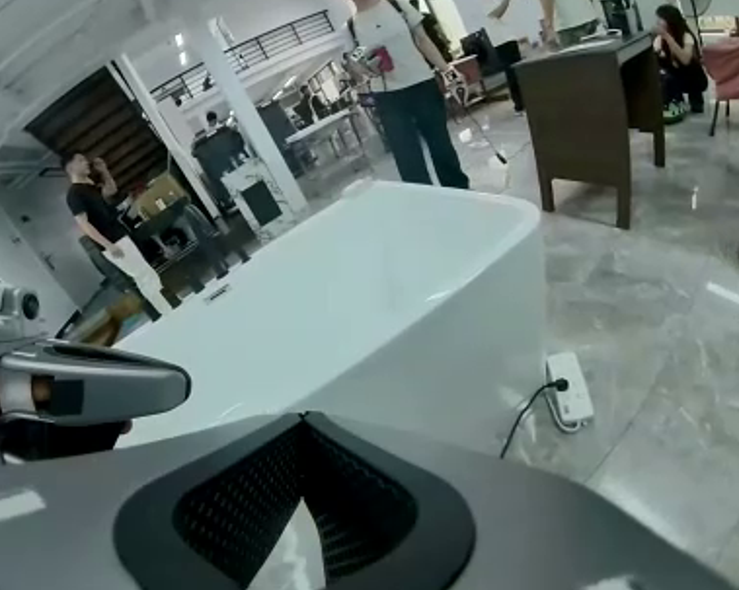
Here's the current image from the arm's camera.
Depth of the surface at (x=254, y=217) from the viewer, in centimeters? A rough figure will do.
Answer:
269 cm
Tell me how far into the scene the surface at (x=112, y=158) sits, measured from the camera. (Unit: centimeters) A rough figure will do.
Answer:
298 cm
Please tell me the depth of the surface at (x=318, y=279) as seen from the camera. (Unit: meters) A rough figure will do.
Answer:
1.04 m
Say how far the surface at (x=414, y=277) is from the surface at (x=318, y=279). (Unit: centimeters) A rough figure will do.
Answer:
34 cm
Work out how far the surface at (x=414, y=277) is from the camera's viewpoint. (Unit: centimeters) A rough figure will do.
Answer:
103 cm
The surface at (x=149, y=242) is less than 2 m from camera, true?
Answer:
No
